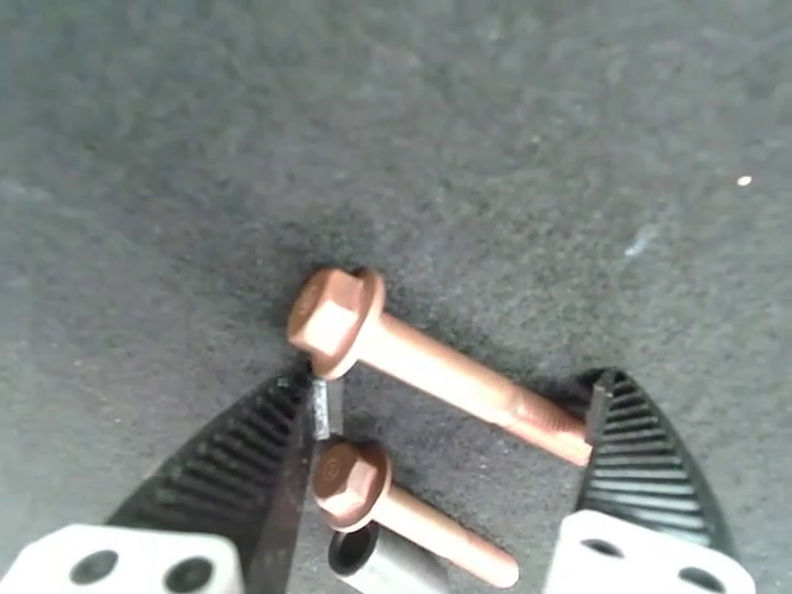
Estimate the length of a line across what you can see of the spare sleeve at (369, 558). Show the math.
True span ≈ 3.2 cm
Endpoints: (328, 558), (434, 558)
Span in pixels = 434 − 328 = 106 px
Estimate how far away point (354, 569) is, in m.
0.153
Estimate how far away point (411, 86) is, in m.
0.097
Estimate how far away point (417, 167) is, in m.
0.105
